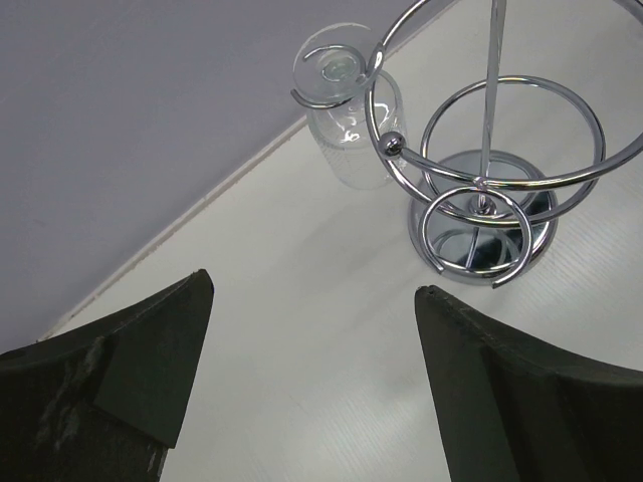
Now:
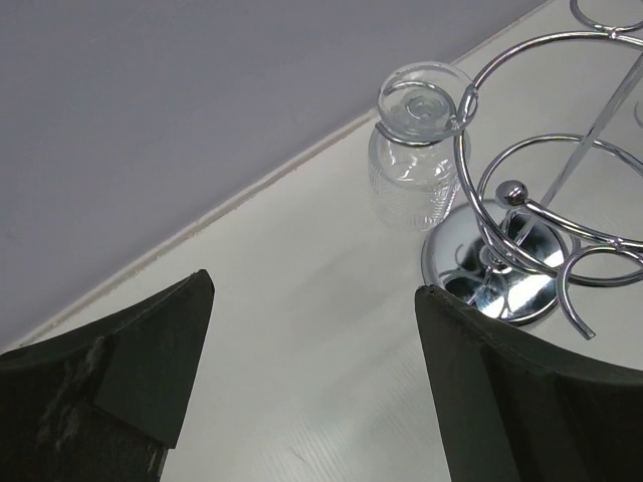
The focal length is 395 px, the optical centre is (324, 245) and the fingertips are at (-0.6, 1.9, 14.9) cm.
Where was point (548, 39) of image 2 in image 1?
out of view
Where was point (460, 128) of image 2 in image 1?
[368, 82]
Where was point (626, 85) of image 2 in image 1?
[496, 14]
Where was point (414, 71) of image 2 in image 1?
[327, 35]
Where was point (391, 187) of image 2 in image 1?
[334, 150]
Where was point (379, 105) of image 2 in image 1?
[295, 74]
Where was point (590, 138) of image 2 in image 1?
[491, 77]
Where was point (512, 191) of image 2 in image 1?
[390, 142]
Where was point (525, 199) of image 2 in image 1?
[402, 148]
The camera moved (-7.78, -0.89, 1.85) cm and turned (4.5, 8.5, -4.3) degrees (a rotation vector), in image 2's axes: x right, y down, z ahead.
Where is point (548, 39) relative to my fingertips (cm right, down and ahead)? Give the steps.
Same point in image 1: out of view, so can't triangulate
Estimated depth ≈ 23.3 cm
Right of the camera ≈ 13.4 cm
Down from the camera ≈ -12.4 cm
Offset = (right, down, depth) - fingertips = (13.4, -12.4, 23.3) - (-0.6, 1.9, 14.9) = (14.0, -14.3, 8.4) cm
Between the fingers? no
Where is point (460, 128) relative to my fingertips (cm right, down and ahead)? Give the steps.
Same point in image 1: (368, 82)
Lens distortion: small
Without the rotation = (368, 82) rotated by (-4.5, -8.5, 4.3) degrees = (319, 120)
Parallax in x = 319 - 460 = -141 px
Pixels from centre = 319 - 324 = -5 px
Depth = (focal length · move right - pixels from centre · move ahead) / parallax = (395 · (-7.78) - (-5) · 1.85) / (-141) = (-3073.1 - (-9.25)) / (-141) = -3063.85 / (-141) = 21.7 cm
Right of the camera = (x - centre x) · depth / focal length = (460 - 324) · 21.7 / 395 = 7.5 cm
Down from the camera = (y - centre y) · depth / focal length = (128 - 245) · 21.7 / 395 = -6.4 cm
Offset = (right, down, depth) - fingertips = (7.5, -6.4, 21.7) - (-0.6, 1.9, 14.9) = (8.1, -8.3, 6.8) cm
Between the fingers? no
